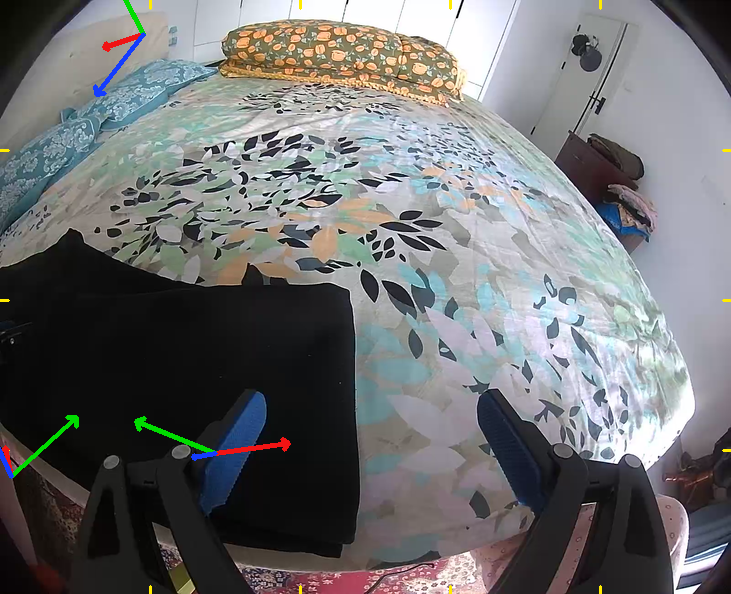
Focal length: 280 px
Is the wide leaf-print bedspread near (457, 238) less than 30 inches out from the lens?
yes

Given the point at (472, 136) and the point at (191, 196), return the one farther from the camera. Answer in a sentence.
That's the point at (472, 136).

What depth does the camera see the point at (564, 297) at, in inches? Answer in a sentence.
The camera is 12.0 inches from the point at (564, 297).

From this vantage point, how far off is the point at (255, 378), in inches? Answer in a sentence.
It's about 6.7 inches away.

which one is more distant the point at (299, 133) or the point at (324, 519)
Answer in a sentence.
The point at (299, 133), it's more distant.

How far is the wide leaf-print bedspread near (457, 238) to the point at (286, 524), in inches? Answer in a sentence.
The distance is about 13.1 inches.

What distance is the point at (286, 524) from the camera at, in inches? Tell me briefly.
About 4.8 inches.

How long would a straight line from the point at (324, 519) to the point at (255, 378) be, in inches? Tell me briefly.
3.9 inches

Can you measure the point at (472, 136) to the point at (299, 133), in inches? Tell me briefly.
Close to 18.4 inches.

